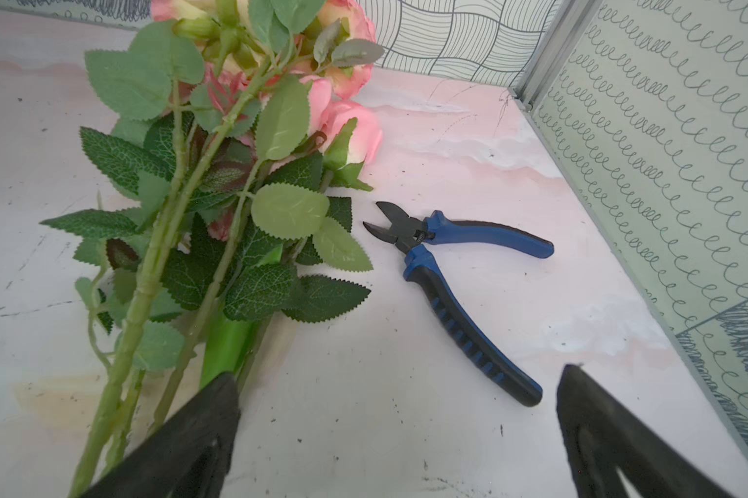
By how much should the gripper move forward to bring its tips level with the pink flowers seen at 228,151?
4.7in
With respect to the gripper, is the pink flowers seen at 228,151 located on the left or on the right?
left
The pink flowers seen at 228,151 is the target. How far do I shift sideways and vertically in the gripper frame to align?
3.8in to the left / 1.0in up
